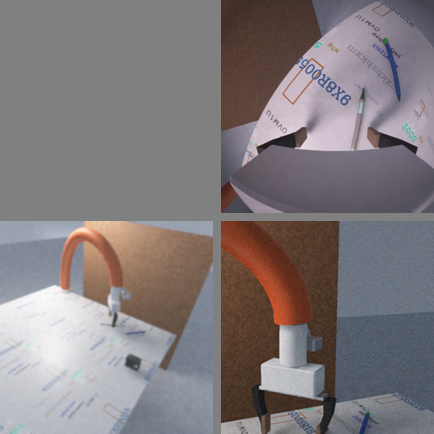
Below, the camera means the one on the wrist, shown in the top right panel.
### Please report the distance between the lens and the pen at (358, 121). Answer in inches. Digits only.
6.0

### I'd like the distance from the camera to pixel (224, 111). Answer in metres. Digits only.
0.361

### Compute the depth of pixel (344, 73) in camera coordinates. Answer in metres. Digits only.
0.158

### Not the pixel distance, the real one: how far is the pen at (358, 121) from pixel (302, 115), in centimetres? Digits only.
9.4

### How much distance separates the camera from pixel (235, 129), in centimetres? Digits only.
93.8

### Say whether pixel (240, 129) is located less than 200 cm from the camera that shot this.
yes

